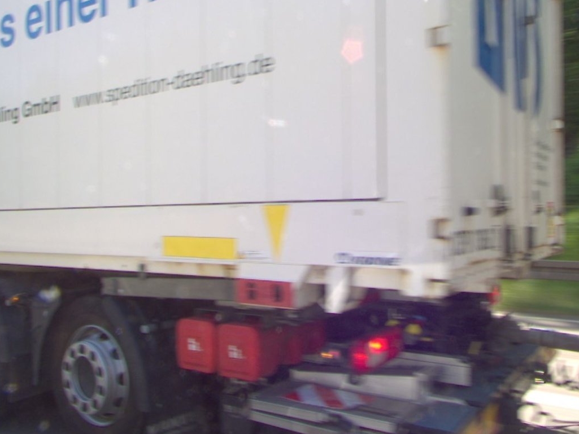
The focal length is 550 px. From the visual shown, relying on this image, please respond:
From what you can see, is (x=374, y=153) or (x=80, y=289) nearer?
(x=374, y=153)

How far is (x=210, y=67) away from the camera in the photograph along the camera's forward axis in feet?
8.94

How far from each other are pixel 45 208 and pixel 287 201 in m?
1.82

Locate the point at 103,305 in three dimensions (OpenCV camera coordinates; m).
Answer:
(-1.14, 0.52, 3.51)

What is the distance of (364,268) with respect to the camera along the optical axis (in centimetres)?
224

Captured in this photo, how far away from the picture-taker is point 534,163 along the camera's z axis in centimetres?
185

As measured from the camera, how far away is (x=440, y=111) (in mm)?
2056

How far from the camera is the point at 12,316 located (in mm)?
3811

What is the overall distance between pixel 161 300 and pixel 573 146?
2.45m

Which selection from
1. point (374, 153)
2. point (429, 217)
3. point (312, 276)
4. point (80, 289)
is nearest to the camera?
point (429, 217)

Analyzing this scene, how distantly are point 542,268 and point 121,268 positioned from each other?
226 cm

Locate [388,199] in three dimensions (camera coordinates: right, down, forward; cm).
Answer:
(40, -7, 217)

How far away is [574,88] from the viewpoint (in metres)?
2.13

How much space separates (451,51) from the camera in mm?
2034

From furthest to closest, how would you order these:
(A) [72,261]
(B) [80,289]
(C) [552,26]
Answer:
(B) [80,289] > (A) [72,261] > (C) [552,26]

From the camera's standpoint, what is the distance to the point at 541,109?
1.84 metres

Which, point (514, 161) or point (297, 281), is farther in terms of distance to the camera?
point (297, 281)

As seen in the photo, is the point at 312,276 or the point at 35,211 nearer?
the point at 312,276

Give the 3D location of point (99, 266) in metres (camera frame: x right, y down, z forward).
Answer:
(-1.10, 0.28, 3.33)

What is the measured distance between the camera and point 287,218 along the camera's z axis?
2.47 meters

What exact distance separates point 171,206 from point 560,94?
6.19 ft

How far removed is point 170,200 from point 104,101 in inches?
28.7

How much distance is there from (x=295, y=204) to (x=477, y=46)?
0.97 metres
